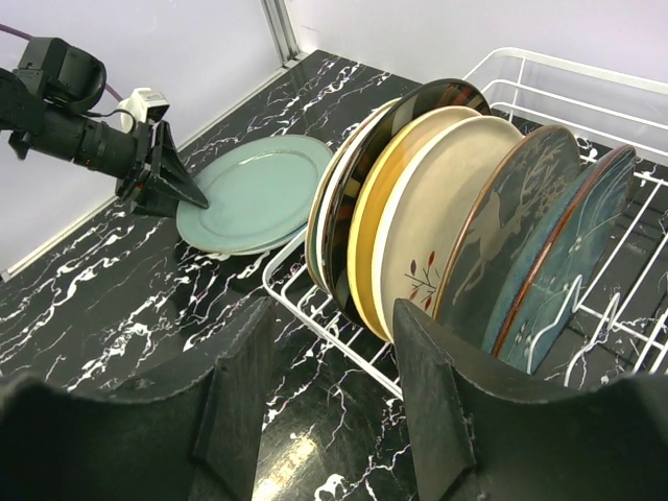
The estimated depth of pixel (266, 485) from the camera is 366 mm.
Of pixel (27, 329) and pixel (237, 50), the one in front from the camera's view is pixel (27, 329).
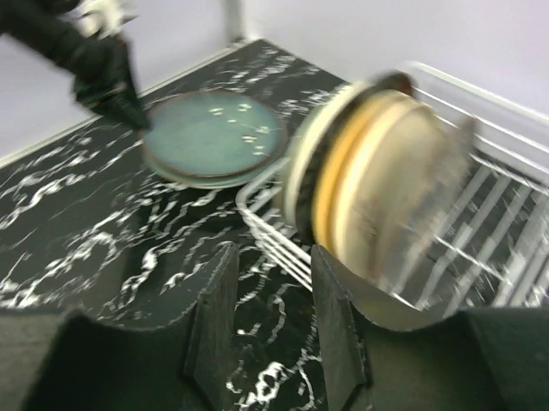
The estimated depth of pixel (395, 28) from the camera is 565 mm.
Of pixel (435, 241) and pixel (244, 358), the one in front from the camera's view is pixel (244, 358).
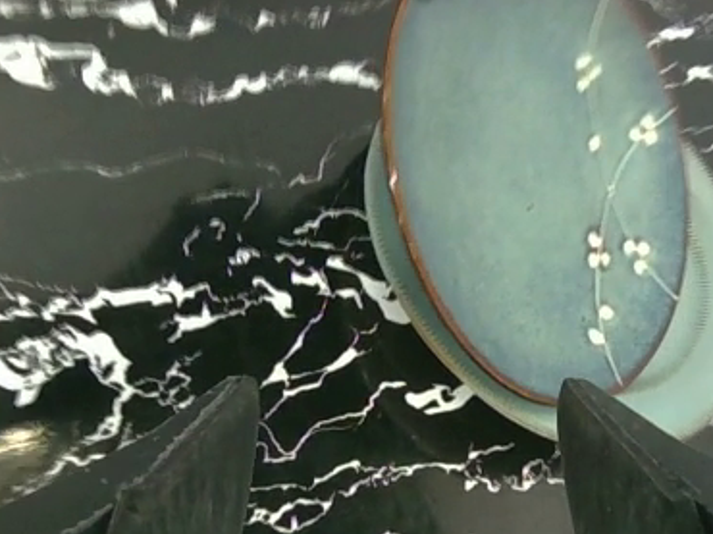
The estimated depth of pixel (224, 195) from the camera is 358 mm.
Of pixel (623, 186) and pixel (41, 351), the one in front from the camera's view is pixel (41, 351).
